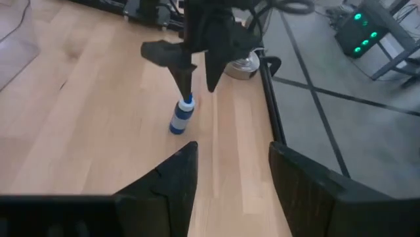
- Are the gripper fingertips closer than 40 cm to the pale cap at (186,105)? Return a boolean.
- true
